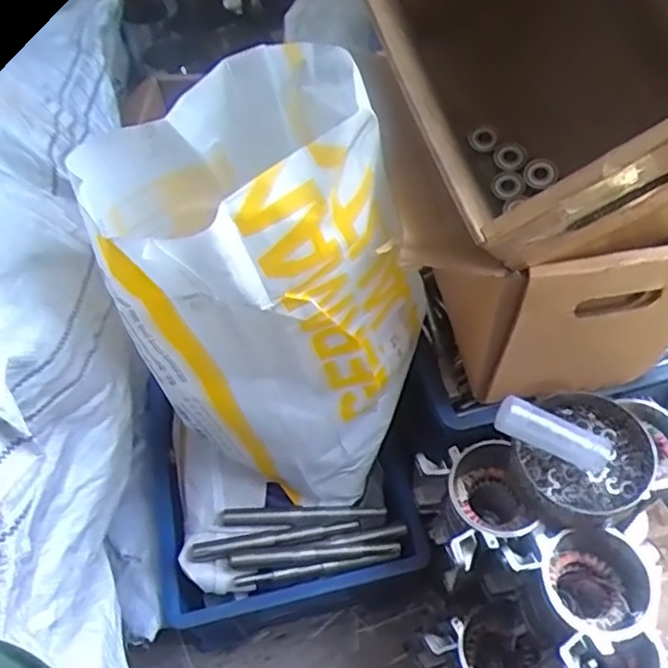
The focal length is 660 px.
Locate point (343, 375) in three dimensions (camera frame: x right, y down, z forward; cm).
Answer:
(0.9, 3.9, 61.2)

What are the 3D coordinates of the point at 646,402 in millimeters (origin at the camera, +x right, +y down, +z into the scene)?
(326, 72, 685)

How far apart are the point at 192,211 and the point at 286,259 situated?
168 mm

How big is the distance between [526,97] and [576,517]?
0.447 meters

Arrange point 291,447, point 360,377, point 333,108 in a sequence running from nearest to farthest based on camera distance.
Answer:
point 333,108
point 360,377
point 291,447

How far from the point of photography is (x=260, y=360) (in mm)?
585

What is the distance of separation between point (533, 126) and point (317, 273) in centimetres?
38.5

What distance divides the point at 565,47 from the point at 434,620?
27.07 inches

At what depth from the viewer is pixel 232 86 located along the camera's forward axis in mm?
562

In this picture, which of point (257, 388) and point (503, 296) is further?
point (257, 388)

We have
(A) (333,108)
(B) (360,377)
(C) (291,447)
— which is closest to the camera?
(A) (333,108)

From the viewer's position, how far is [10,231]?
55.9cm

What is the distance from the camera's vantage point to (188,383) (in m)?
0.605

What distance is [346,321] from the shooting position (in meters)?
0.563

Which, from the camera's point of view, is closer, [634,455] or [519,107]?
[634,455]

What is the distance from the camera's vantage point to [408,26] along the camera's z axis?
24.50 inches

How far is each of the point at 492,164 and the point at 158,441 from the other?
54.1cm

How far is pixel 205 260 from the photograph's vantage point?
0.443m

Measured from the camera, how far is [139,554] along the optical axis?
783mm

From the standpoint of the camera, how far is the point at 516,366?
0.618m

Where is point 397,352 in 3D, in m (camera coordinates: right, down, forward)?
(0.064, 0.018, 0.659)

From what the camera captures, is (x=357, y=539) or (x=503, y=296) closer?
(x=503, y=296)

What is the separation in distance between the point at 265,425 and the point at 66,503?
20.0 cm
